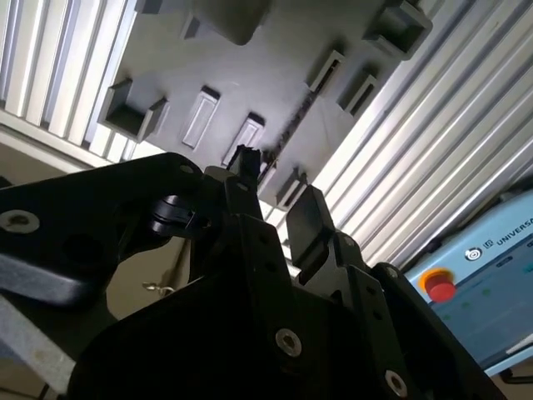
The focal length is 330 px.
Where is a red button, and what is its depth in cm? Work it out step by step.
Position in the image: (439, 285)
Edge pixels: (433, 275), (446, 300)
Apparent span = √((446 − 433)² + (300 − 275)²) = 28 px
Actual span ≈ 3.0 cm
Depth = focal length × actual span / apparent span = 330 × 3.0 / 28 = 35.4 cm
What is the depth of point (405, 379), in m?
0.066
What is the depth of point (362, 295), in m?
0.086
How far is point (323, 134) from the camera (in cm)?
31.2
